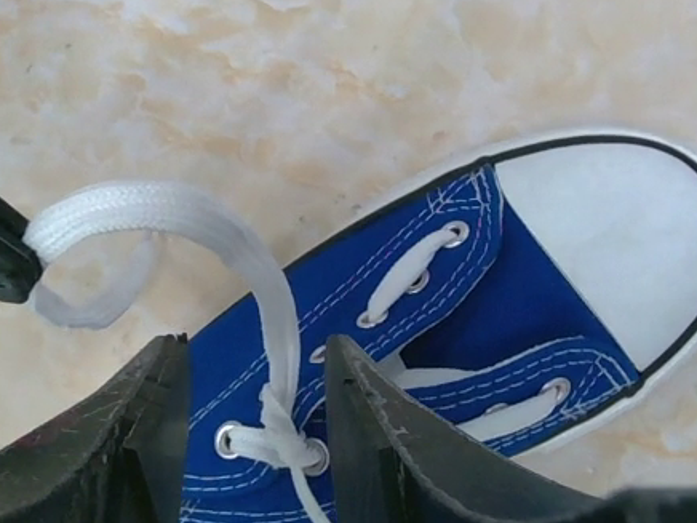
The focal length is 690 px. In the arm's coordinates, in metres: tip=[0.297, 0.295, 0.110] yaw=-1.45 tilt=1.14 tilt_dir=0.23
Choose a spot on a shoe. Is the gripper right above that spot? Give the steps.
Shoe: at (531, 282)
Where the gripper would land: (270, 360)
Gap right in the picture ≈ 0.065 m
Gap up in the picture ≈ 0.023 m
Picture right, in the arm's axes = (cos(yaw), sin(yaw)) = (cos(-1.45), sin(-1.45)) = (0.121, -0.993)
Picture up, in the arm's axes = (-sin(yaw), cos(yaw)) = (0.993, 0.121)
Move = gap right * picture right + gap up * picture up = 0.065 * (0.121, -0.993) + 0.023 * (0.993, 0.121) = (0.031, -0.062) m
Goal = tip + move = (0.297, 0.295) + (0.031, -0.062) = (0.328, 0.233) m
Length of the move = sqrt(0.031^2 + (-0.062)^2) = 0.069 m
Lined up (within 0.02 m)? 0.069 >= 0.02, so no
